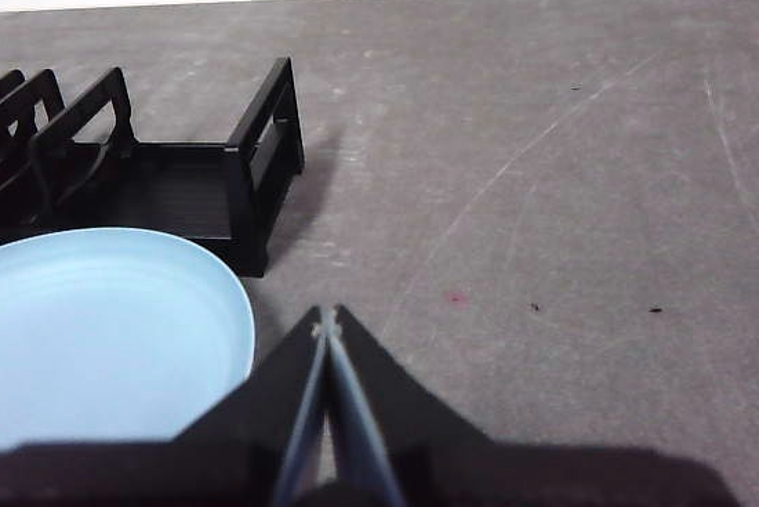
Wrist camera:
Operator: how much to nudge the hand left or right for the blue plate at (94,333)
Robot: Left by 11.5 cm.
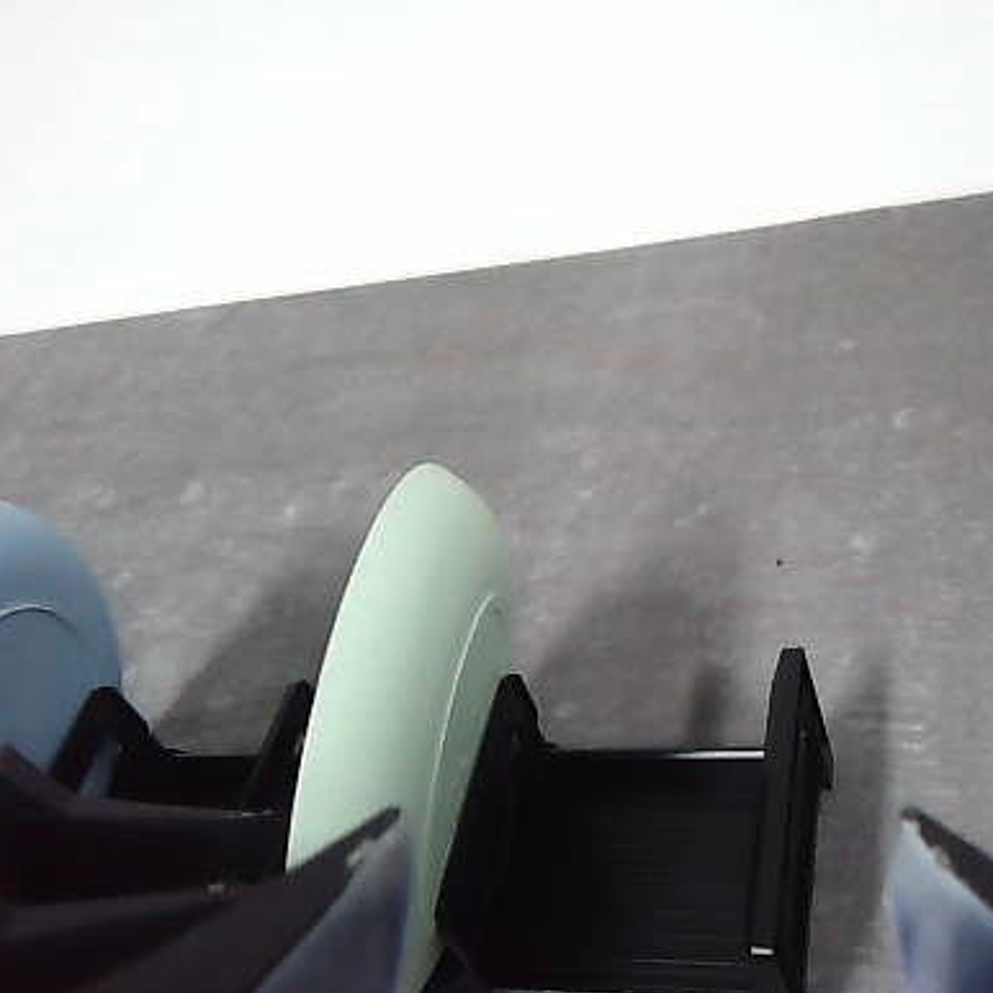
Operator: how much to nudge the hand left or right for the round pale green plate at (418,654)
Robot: Left by 6.5 cm.
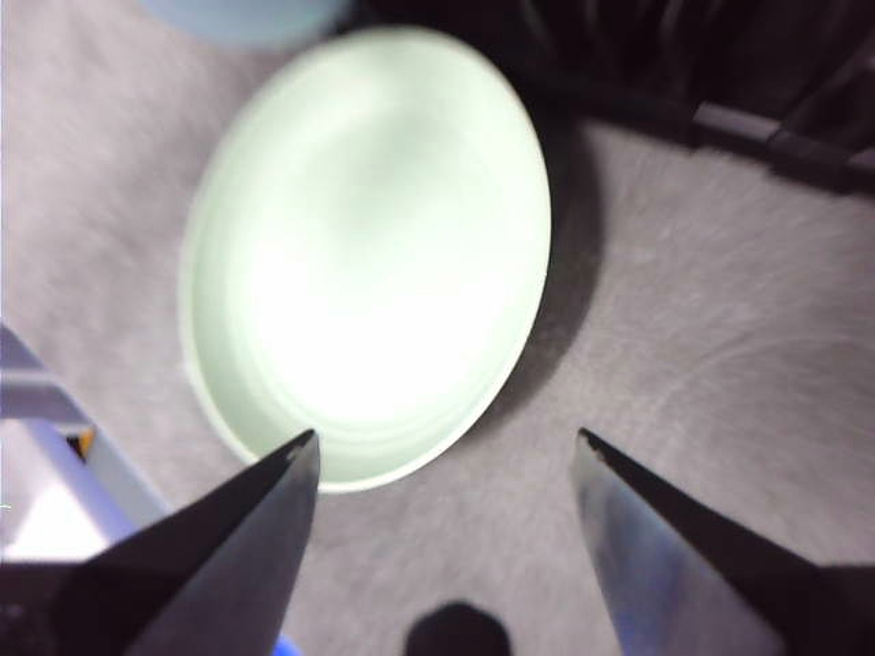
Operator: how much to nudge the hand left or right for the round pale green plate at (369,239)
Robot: Left by 3.7 cm.
